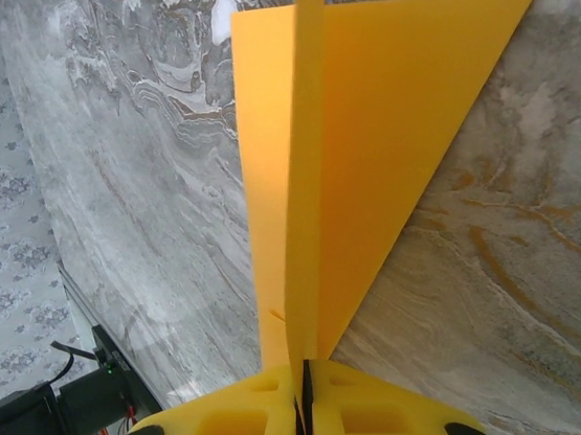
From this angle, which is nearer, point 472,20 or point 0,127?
point 472,20

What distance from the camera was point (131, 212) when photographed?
0.283 m

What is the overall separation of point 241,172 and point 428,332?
9.0 cm

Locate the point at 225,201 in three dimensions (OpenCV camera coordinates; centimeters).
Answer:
(-2.8, -0.7, 17.5)

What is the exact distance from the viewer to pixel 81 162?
0.353 meters

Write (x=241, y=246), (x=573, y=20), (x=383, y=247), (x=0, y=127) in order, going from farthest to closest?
1. (x=0, y=127)
2. (x=241, y=246)
3. (x=383, y=247)
4. (x=573, y=20)

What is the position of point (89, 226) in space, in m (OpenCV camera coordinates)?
(-0.197, 0.009, 0.403)

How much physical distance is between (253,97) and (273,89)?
0.037ft

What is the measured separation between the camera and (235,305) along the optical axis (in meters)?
0.197

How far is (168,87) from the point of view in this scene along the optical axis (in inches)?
7.36

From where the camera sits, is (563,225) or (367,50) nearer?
(563,225)

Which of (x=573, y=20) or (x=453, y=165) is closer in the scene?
(x=573, y=20)

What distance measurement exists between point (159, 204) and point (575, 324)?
0.207 metres

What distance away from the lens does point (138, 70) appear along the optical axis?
206 millimetres

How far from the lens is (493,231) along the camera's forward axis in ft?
0.284

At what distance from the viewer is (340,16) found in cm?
9.9

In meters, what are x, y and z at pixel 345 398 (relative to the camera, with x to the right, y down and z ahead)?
(0.010, 0.032, 0.070)

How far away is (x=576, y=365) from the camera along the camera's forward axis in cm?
8.0

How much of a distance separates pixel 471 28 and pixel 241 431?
0.086 m

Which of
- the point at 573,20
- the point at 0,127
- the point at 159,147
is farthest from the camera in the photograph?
the point at 0,127

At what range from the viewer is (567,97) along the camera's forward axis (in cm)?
6.9

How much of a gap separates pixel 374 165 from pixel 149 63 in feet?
0.462

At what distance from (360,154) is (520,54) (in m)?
0.042
